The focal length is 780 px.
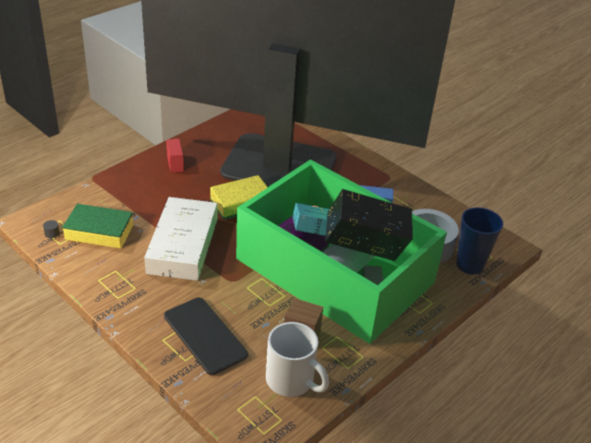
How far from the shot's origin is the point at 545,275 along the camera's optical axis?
2361 mm

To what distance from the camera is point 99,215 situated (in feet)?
4.736

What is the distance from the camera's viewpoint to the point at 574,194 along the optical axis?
2688 mm

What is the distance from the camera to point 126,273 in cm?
137.7

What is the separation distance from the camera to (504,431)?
1.916 m

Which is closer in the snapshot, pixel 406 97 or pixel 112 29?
pixel 406 97

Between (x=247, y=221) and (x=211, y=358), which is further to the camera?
(x=247, y=221)

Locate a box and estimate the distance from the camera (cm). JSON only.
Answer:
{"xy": [368, 225], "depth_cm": 125.2}

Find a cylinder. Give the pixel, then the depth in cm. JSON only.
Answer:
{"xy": [51, 229], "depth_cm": 142.2}

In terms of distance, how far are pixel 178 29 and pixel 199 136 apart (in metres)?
0.277

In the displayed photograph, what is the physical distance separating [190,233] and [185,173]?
237 mm

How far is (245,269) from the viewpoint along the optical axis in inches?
55.27

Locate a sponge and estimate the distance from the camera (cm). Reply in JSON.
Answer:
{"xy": [98, 225], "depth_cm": 142.1}

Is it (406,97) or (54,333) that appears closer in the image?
(406,97)

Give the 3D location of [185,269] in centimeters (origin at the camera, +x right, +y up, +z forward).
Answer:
(-19.2, -8.4, 136.0)

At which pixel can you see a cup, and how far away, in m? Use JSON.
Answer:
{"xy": [476, 242], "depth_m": 1.372}

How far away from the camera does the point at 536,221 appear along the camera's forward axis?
2558 millimetres

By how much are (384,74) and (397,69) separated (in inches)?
1.04

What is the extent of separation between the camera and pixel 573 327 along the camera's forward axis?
2.202m

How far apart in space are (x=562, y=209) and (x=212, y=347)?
5.673ft

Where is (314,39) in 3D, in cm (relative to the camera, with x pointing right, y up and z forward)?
(3.5, 33.8, 144.8)
